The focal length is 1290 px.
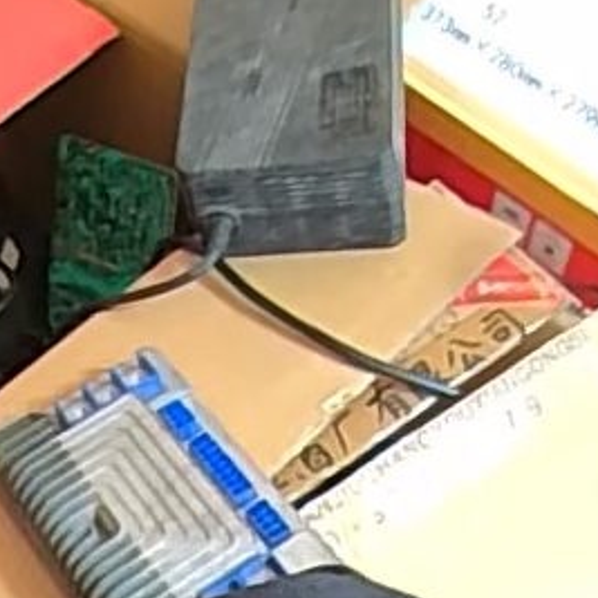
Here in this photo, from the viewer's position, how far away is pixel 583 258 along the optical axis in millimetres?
734

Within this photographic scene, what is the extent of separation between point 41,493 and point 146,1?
14.26 inches

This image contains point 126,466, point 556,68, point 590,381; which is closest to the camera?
point 126,466

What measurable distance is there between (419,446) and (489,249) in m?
0.12

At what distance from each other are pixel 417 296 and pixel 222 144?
11.6 cm

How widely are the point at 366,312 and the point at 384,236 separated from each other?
0.155 feet

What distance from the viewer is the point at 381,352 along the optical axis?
1.935 ft

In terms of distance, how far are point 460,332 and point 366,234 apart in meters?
0.07

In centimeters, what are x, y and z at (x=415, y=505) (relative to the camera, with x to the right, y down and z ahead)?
(4.9, 8.6, 54.6)

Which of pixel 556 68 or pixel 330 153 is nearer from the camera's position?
pixel 330 153

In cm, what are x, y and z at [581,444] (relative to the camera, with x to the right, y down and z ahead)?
(12.3, 6.3, 56.9)

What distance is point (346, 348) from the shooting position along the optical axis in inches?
23.28

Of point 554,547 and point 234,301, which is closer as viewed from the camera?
point 554,547

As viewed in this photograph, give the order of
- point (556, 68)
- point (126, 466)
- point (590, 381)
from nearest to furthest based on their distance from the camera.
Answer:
1. point (126, 466)
2. point (590, 381)
3. point (556, 68)

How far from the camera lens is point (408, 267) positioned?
62.6 cm

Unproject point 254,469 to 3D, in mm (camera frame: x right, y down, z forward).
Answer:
(-19, 70, 532)

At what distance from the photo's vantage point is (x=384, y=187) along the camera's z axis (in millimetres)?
592

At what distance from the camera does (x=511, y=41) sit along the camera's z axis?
724mm

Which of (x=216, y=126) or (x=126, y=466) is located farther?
(x=216, y=126)

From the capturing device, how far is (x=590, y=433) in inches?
22.50

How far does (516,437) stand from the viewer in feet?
1.86

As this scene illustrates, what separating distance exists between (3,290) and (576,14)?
0.38m

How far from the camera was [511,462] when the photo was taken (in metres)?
0.56
